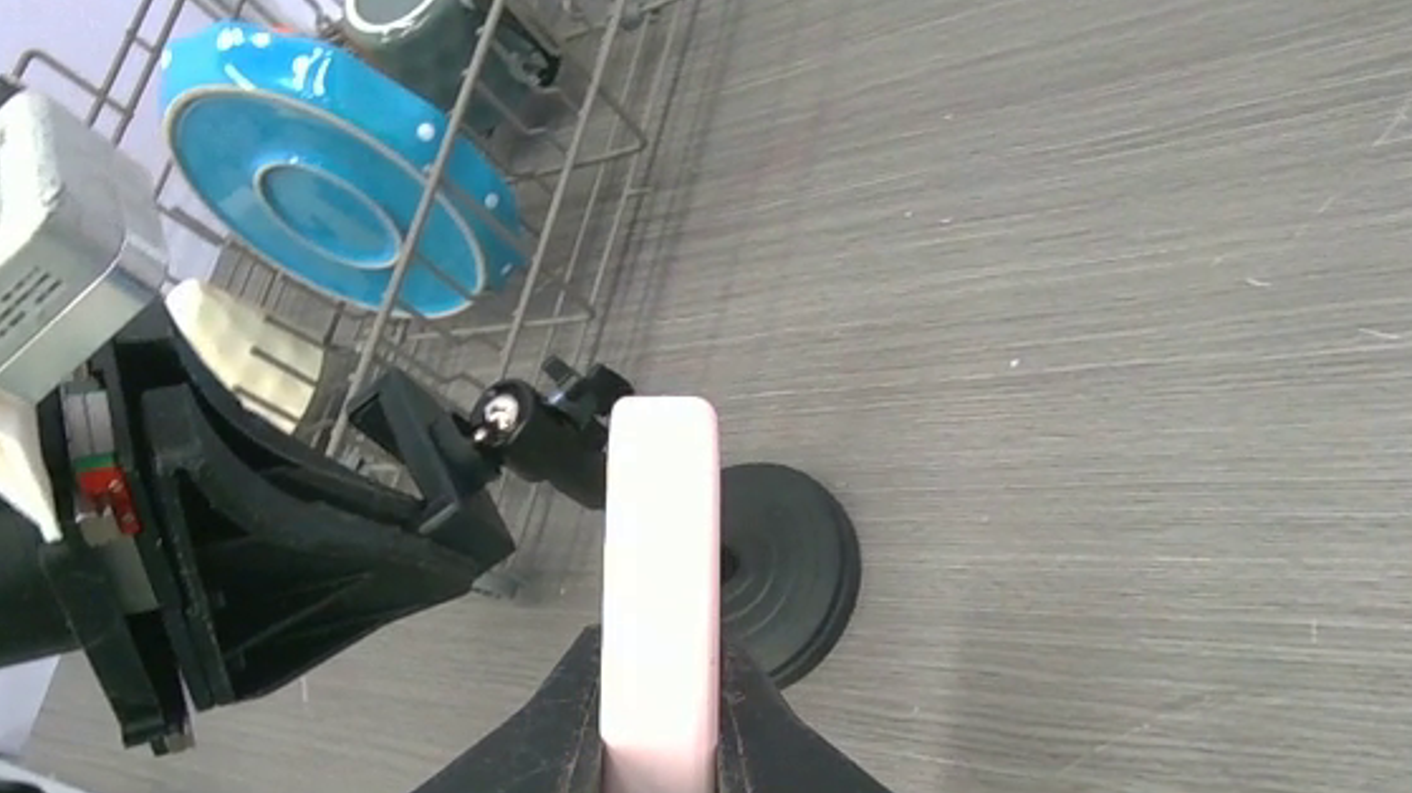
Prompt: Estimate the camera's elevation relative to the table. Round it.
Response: 15 inches.

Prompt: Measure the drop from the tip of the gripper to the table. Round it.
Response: 10 inches.

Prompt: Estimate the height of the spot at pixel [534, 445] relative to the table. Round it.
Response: 7 inches.

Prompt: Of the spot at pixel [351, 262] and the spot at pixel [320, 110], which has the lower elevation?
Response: The spot at pixel [351, 262].

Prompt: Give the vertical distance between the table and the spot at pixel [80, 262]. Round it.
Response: 13 inches.

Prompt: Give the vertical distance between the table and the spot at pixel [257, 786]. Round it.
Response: 0 inches.

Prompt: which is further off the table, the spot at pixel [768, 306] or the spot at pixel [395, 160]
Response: The spot at pixel [395, 160].

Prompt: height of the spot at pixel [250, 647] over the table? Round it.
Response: 9 inches.

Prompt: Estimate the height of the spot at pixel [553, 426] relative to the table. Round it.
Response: 7 inches.

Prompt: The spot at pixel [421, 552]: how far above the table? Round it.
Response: 8 inches.

